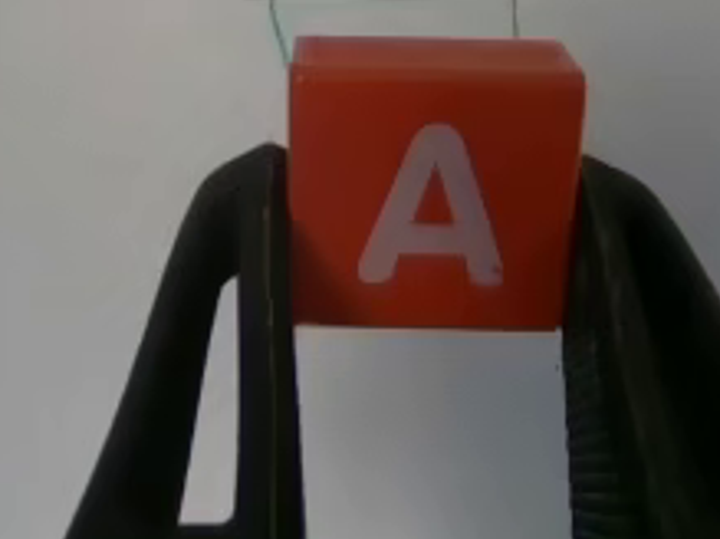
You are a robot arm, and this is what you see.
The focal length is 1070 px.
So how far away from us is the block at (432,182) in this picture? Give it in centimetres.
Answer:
Seen from the camera, the block at (432,182) lies at a depth of 10.9 cm.
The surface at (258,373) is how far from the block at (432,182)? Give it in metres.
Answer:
A string stretched from the block at (432,182) to the surface at (258,373) would measure 0.030 m.
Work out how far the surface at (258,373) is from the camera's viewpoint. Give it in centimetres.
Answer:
The camera sees the surface at (258,373) at a depth of 9.2 cm.
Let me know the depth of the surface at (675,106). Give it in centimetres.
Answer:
The surface at (675,106) sits 21.5 cm from the camera.
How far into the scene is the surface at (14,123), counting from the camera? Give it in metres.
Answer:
The surface at (14,123) lies at roughly 0.218 m from the camera.
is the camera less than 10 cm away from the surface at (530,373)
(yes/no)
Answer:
No.
